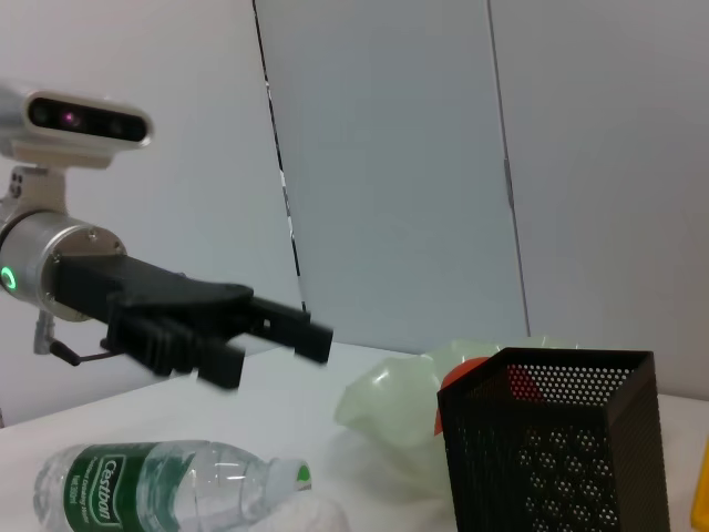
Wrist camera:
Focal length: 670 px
the point at [543, 292] or the point at [240, 113] nearer to camera
=> point at [543, 292]
The point at [29, 504] — depth, in centimeters? A rough figure will do. Digits only.
=> 52
How much more depth does the point at [218, 124] have than the point at [581, 386], in centimeters? A rough figure will do. Digits only.
=> 57
The point at [347, 403] and the point at [329, 253]: which is further from the camera?
=> point at [329, 253]
